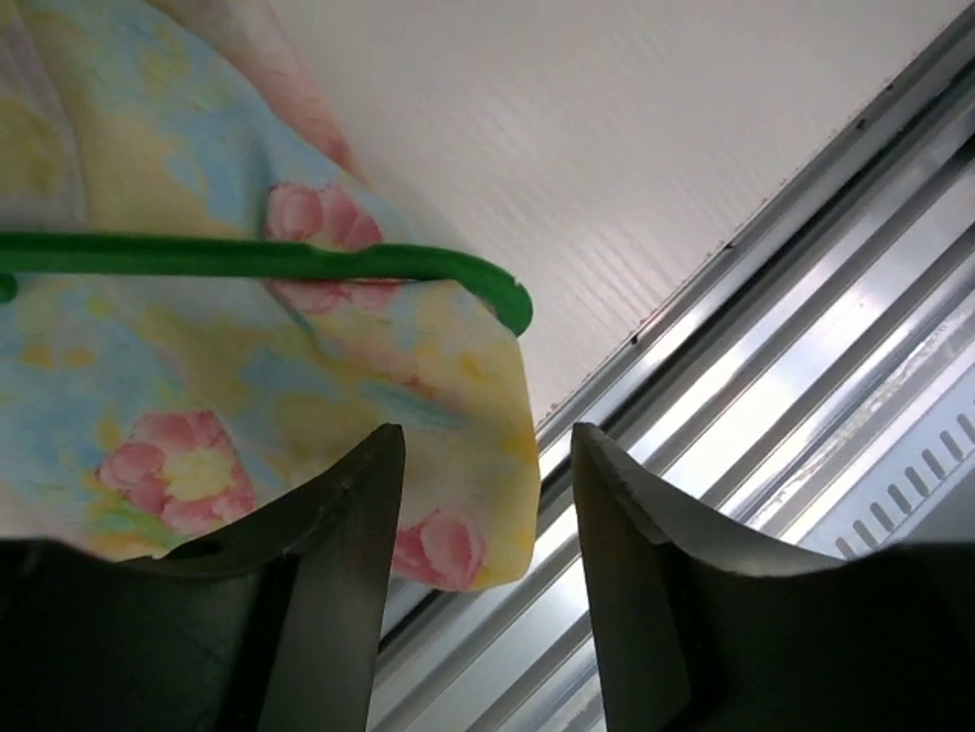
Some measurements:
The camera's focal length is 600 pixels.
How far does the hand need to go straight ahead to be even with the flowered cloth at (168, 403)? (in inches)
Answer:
0.9 inches
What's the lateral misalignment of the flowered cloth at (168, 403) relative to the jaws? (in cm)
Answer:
left by 9.2 centimeters
